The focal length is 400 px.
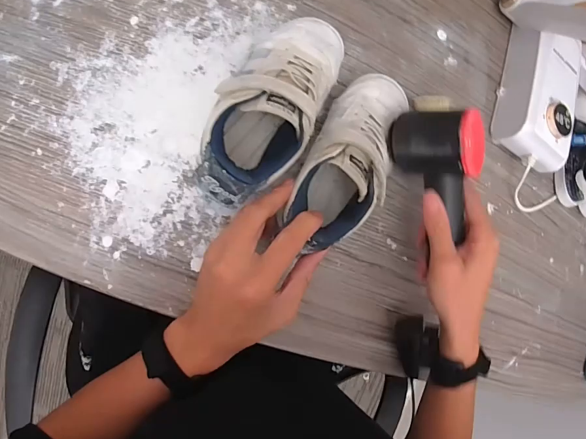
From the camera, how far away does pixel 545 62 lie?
38.6 cm

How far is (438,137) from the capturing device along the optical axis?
30.1cm

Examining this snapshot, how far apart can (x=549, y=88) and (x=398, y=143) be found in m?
0.240

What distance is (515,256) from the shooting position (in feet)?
1.535

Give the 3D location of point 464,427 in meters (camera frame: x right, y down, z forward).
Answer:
(0.179, 0.219, 0.354)

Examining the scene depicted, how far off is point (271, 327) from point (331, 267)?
10.1 centimetres

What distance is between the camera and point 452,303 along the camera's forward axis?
31.6cm

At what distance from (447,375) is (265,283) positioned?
0.208 m

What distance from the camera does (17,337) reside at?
403mm

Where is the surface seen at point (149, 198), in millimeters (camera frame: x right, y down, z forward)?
(-124, -19, 332)

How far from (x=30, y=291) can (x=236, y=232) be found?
32.1 centimetres

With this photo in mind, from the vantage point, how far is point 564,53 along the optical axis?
395mm

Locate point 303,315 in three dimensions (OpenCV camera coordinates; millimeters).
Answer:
(10, 93, 380)

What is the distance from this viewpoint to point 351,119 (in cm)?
32.6

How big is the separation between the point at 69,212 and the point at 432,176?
0.318 metres

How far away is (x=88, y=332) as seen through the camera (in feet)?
1.681

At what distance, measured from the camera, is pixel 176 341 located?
12.26 inches

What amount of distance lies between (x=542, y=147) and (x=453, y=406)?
0.307 metres
